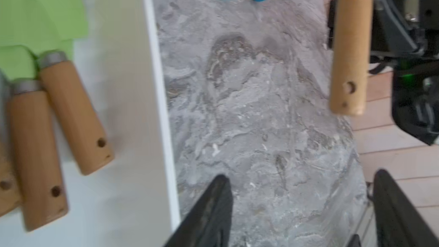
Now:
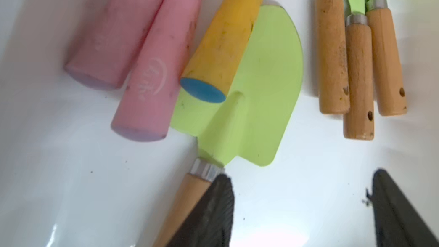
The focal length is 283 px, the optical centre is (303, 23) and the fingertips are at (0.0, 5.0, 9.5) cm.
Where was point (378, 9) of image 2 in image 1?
[51, 65]
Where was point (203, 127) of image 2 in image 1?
out of view
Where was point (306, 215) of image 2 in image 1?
out of view
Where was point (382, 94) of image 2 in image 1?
[78, 154]
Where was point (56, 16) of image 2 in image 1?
out of view
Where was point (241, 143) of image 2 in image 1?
out of view
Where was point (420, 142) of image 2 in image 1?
[133, 180]
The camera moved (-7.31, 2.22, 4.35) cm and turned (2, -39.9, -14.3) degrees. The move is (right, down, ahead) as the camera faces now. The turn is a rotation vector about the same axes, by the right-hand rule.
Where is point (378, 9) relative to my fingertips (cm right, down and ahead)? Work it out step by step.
In image 1: (51, 65)
Lens distortion: small
With the camera's turn undone = (51, 65) rotated by (-2, 39.9, 14.3) degrees = (290, 37)
Disparity in x = 290 - 378 = -88 px
Pixels from centre = 290 - 303 = -13 px
Depth = (focal length × move right - pixels from centre × move ahead) / disparity = (283 × (-7.31) - (-13) × 4.35) / (-88) = (-2068.73 - (-56.55)) / (-88) = -2012.18 / (-88) = 22.9 cm
Right of the camera = (x - centre x) × depth / focal length = (378 - 303) × 22.9 / 283 = 6.1 cm
Down from the camera = (y - centre y) × depth / focal length = (9 - 23) × 22.9 / 283 = -1.1 cm
Offset = (right, down, depth) - fingertips = (6.1, -1.1, 22.9) - (0.0, 5.0, 9.5) = (6.1, -6.1, 13.4) cm
Between the fingers? no
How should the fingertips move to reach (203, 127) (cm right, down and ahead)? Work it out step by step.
In image 1: out of view, so can't triangulate
Estimated depth ≈ 16.5 cm
Right of the camera ≈ -5.8 cm
Down from the camera ≈ 5.6 cm
Offset = (right, down, depth) - fingertips = (-5.8, 5.6, 16.5) - (0.0, 5.0, 9.5) = (-5.8, 0.6, 7.0) cm
Between the fingers? no
